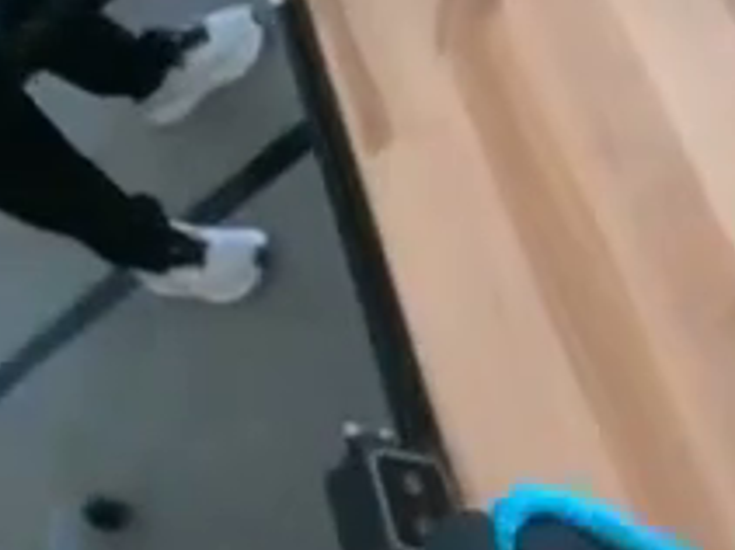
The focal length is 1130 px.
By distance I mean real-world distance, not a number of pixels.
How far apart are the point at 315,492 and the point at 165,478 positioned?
0.32m

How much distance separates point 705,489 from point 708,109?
0.15 metres

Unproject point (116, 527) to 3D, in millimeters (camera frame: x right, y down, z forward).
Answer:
(-410, 416, 1851)

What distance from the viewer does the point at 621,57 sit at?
1.543 feet

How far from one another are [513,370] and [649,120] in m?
0.11

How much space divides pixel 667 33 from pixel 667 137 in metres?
0.05

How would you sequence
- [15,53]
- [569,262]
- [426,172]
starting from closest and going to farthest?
1. [569,262]
2. [426,172]
3. [15,53]

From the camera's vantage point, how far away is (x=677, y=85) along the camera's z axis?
44.8 cm

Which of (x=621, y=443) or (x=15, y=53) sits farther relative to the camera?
(x=15, y=53)

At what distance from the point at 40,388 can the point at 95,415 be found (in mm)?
190

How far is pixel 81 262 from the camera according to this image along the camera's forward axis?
2149 mm

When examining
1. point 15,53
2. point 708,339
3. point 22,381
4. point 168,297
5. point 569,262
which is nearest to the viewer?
point 708,339

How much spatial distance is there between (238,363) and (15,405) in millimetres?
581

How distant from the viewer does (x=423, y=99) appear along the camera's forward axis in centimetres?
53.5

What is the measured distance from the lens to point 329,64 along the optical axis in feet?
1.93

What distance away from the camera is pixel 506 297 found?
18.50 inches

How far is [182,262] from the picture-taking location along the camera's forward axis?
1.83 m

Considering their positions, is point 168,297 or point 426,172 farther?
point 168,297

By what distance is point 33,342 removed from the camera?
2.17 metres

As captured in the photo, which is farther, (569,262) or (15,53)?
(15,53)

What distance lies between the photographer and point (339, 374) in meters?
1.65

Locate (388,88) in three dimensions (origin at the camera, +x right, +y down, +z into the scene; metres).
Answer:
(0.011, -0.088, 0.553)

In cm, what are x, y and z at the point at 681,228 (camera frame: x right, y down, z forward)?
(11.9, -1.7, 42.7)
